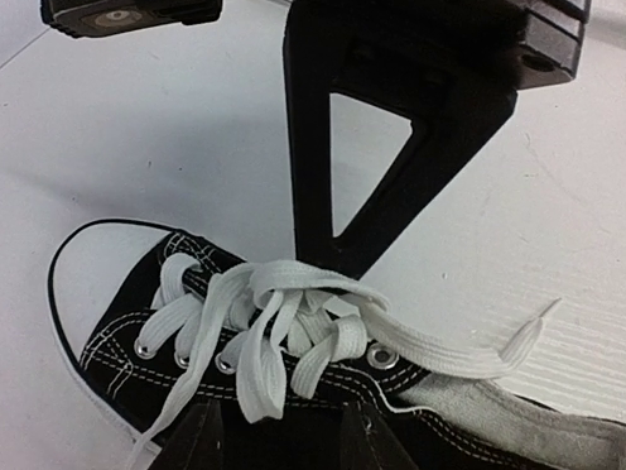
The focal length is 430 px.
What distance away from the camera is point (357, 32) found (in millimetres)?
98

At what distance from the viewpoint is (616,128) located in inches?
9.95

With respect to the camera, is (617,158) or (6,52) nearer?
(617,158)

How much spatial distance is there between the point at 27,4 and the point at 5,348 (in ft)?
1.65

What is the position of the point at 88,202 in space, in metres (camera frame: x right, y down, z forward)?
(-0.143, -0.019, 0.248)

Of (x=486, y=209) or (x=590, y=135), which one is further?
(x=590, y=135)

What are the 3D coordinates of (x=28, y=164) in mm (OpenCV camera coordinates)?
(-219, -51, 278)

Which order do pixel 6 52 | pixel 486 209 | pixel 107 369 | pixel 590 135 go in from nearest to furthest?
pixel 107 369 → pixel 486 209 → pixel 590 135 → pixel 6 52

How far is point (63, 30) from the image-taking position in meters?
0.11

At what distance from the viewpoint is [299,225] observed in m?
0.12

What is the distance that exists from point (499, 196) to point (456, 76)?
143mm

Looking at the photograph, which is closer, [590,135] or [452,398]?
[452,398]

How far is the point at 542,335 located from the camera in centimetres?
17.9

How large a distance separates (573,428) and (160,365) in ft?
0.47

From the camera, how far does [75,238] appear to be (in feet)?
0.59

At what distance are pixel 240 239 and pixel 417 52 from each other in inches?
5.81

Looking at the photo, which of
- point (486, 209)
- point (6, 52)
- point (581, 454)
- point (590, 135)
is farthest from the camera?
point (6, 52)

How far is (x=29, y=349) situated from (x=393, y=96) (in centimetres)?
21.5

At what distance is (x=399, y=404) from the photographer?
12.7cm

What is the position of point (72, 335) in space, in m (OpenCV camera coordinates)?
(-0.100, 0.044, 0.158)

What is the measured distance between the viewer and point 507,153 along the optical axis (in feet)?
0.81

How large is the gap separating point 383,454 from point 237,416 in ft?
0.27

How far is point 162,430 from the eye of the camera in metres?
0.14
